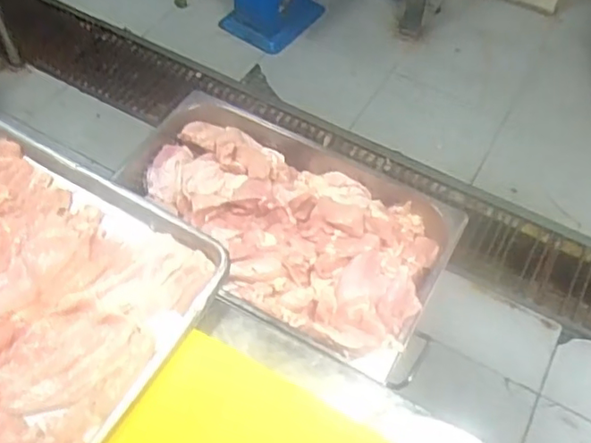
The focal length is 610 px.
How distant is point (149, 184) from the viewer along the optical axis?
3.417 ft

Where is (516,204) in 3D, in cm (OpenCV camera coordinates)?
(63.9, -4.8, 177.9)

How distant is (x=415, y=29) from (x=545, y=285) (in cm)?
99.7

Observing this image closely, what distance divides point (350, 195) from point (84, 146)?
1.181 metres

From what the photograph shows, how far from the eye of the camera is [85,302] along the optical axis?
61.9cm

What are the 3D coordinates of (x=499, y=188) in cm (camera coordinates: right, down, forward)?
(60.2, -9.9, 181.5)

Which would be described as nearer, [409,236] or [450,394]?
[409,236]

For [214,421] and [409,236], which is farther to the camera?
[409,236]

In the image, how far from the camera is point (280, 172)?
1.015 m

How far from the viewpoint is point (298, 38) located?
2.137 m

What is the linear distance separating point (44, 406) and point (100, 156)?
4.663 ft

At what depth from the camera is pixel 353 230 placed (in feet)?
3.091

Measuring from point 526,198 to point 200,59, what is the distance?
127.2cm

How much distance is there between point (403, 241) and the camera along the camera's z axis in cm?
99.9

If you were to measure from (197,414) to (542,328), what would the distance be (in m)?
1.227

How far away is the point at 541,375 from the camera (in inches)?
57.36

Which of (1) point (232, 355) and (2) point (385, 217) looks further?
(2) point (385, 217)

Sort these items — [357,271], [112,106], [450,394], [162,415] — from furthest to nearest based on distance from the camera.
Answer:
[112,106] → [450,394] → [357,271] → [162,415]

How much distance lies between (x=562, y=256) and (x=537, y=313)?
21.8cm

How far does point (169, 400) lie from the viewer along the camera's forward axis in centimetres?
52.7

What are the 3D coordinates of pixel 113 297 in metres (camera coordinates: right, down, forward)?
(-0.184, 0.078, 0.624)

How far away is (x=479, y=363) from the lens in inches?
57.81

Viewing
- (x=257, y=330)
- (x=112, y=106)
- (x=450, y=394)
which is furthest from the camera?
(x=112, y=106)
